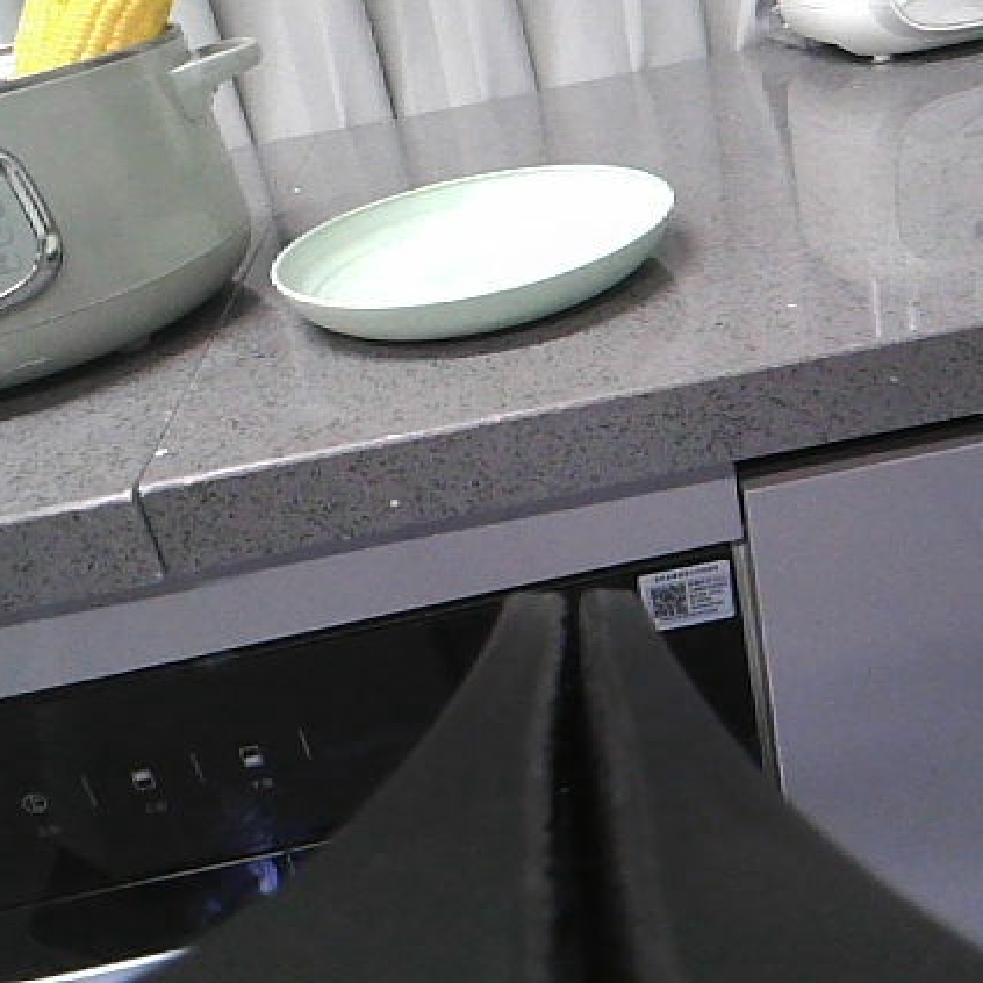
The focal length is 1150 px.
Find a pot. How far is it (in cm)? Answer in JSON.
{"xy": [29, 221], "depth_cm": 49.4}
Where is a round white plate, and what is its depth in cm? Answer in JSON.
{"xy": [484, 252], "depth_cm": 60.3}
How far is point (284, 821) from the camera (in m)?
0.527
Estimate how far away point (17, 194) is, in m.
0.490
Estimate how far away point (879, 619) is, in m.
0.511
